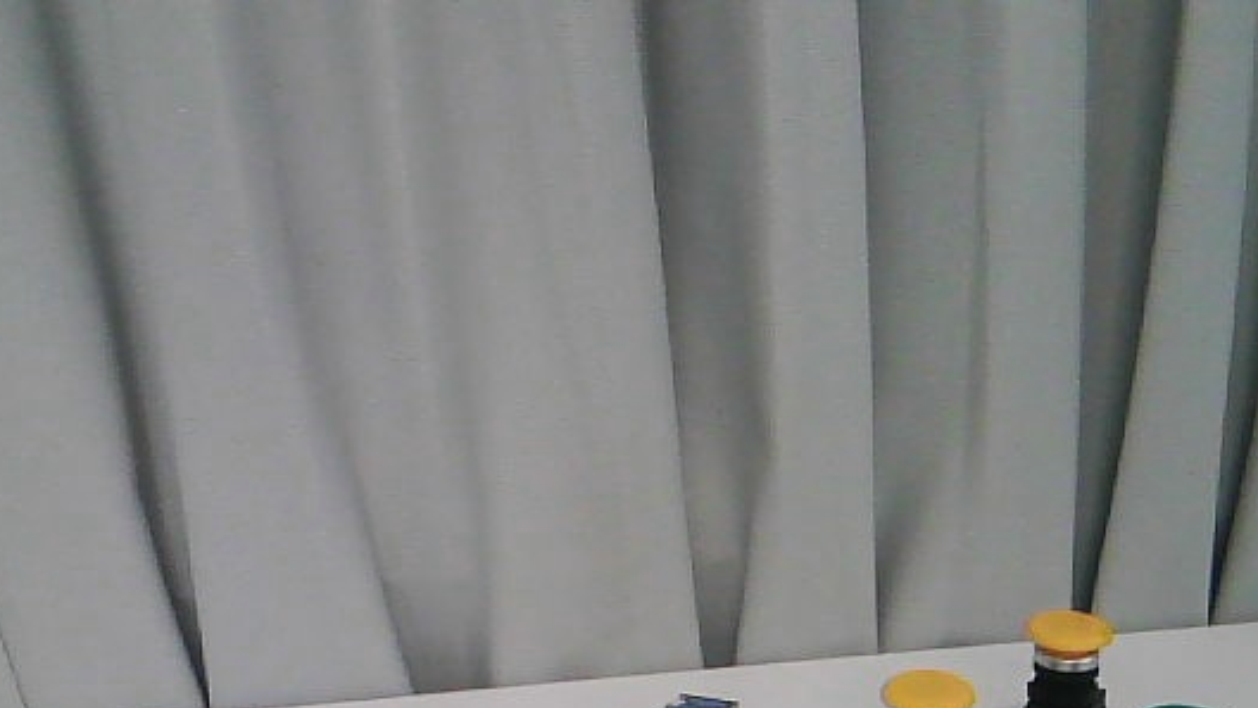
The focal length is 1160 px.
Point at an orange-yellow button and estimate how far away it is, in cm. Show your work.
Location: (1064, 630)
Edges: (1028, 634), (1114, 634)
Size in the image = 1114 - 1028 = 86 px
Physical size ≈ 3.7 cm
Depth = focal length · physical size / size in the image = 1160 · 3.7 / 86 = 49.9 cm
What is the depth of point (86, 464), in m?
0.599
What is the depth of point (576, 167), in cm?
56.8
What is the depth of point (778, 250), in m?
0.583
